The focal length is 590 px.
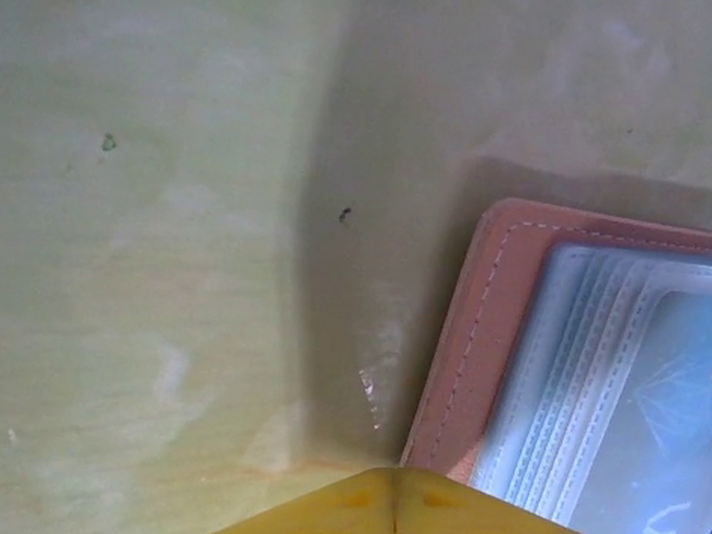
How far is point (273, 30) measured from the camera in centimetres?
6.5

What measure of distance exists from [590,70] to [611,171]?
0.059 ft

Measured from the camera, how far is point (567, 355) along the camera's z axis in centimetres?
9.3

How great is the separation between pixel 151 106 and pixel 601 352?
7.5cm

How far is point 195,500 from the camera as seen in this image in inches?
3.20

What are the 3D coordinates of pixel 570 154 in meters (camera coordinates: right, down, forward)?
(0.033, -0.017, 0.090)

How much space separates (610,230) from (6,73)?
0.280ft

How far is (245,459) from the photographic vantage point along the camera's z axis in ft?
0.27

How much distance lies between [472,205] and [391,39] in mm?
26

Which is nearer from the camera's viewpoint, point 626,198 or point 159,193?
point 159,193

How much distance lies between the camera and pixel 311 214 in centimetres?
7.4

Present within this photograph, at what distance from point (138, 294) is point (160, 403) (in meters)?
0.01

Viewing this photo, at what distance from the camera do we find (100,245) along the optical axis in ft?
0.21

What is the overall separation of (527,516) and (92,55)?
0.07 m

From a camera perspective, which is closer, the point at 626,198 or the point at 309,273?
the point at 309,273

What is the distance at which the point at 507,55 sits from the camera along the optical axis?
7.9cm

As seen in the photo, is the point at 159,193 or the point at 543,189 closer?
the point at 159,193

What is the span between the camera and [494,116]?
0.267ft

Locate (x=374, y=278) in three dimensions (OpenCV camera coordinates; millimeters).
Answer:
(3, 2, 82)

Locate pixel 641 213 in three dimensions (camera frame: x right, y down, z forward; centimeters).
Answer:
(5.1, -1.0, 10.2)

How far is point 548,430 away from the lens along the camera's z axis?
0.10m
